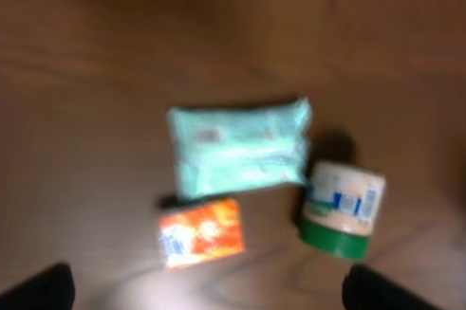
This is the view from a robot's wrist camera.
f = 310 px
Which way would a fan aimed from the printed barcode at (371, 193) at the red packet at (200, 230) push the air, right or left as seen by the camera?
Answer: Left.
If columns are counted from the image's left edge, is the red packet at (200, 230)'s column number minus the printed barcode's negative or positive?
Answer: Negative.
